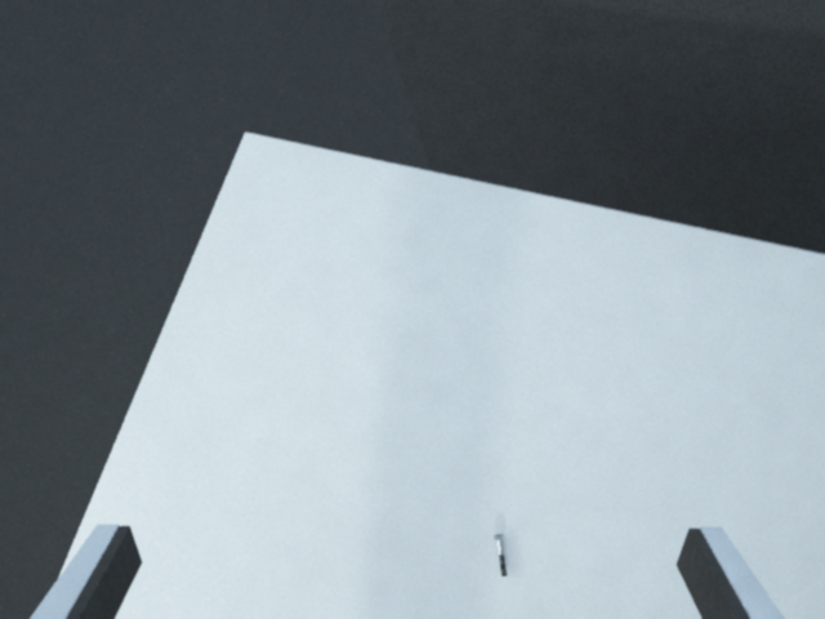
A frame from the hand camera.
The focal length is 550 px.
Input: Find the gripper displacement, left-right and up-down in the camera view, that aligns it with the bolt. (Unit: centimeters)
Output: Right by 5.5 centimeters, down by 20.0 centimeters
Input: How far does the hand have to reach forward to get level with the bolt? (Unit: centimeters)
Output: 15.4 centimeters
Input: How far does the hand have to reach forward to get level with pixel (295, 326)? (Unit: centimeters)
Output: 28.0 centimeters
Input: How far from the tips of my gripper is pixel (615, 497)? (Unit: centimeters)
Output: 27.2 centimeters
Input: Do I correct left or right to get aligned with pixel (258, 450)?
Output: Left
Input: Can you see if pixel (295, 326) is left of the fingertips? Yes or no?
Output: Yes
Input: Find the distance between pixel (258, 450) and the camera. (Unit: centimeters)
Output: 39.1 centimeters
